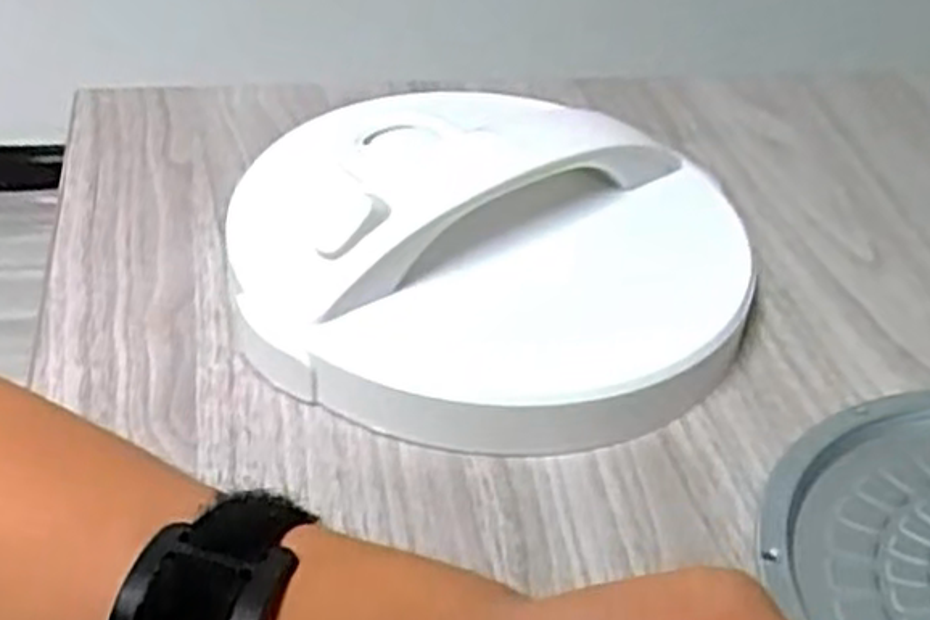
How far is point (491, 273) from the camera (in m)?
0.39
